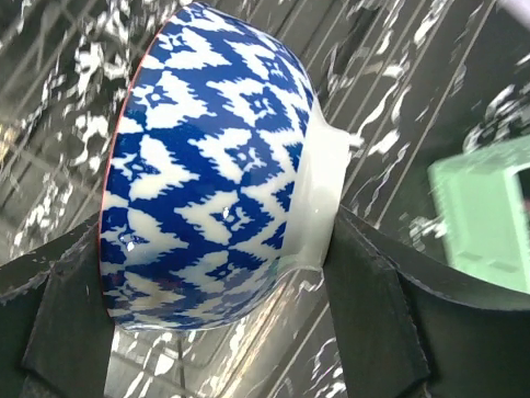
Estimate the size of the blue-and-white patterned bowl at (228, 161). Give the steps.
True size ≈ 9.2 cm
Edges: (191, 328), (256, 30)
Size in the image = √((256 - 191)² + (328 - 30)²) = 305 px
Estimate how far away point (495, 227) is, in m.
0.336
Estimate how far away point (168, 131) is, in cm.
10.3
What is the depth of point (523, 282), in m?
0.321
